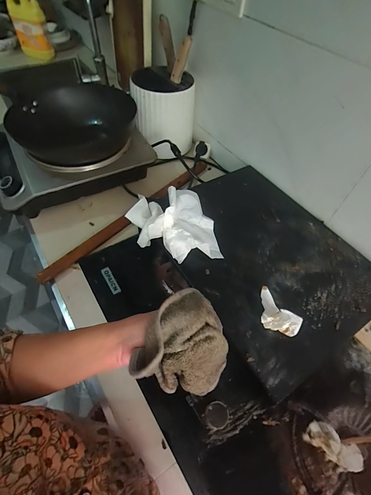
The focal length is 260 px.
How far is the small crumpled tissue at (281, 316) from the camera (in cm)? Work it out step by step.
Edges: (260, 293), (300, 329)
True span ≈ 8.8 cm
Apparent span = √((300 - 260)² + (329 - 293)²) = 54 px
Distance = focal length · true span / apparent span = 260 · 8.8 / 54 = 42.4 cm
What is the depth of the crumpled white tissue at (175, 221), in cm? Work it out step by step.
Edges: (125, 214), (223, 258)
True span ≈ 21.3 cm
Apparent span = √((223 - 125)² + (258 - 214)²) = 107 px
Distance = focal length · true span / apparent span = 260 · 21.3 / 107 = 51.8 cm
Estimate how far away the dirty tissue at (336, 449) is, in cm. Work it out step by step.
Edges: (307, 426), (363, 468)
True span ≈ 9.1 cm
Apparent span = √((363 - 307)² + (468 - 426)²) = 70 px
Distance = focal length · true span / apparent span = 260 · 9.1 / 70 = 33.8 cm
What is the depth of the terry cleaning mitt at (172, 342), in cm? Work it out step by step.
Edges: (208, 300), (163, 391)
True span ≈ 12.7 cm
Apparent span = √((208 - 163)² + (391 - 300)²) = 102 px
Distance = focal length · true span / apparent span = 260 · 12.7 / 102 = 32.4 cm
